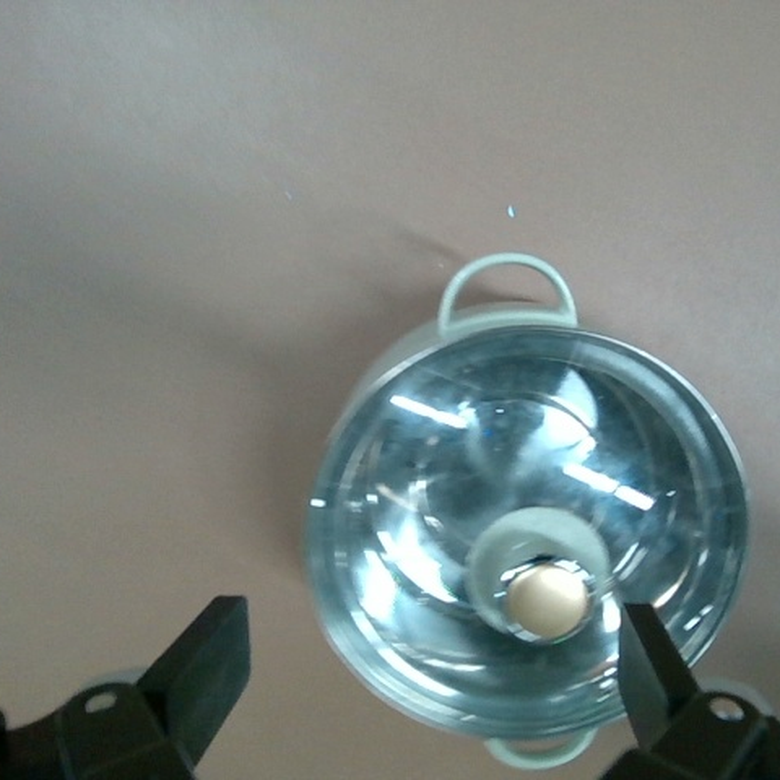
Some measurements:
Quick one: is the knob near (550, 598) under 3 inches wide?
yes
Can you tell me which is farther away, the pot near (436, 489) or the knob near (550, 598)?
pot
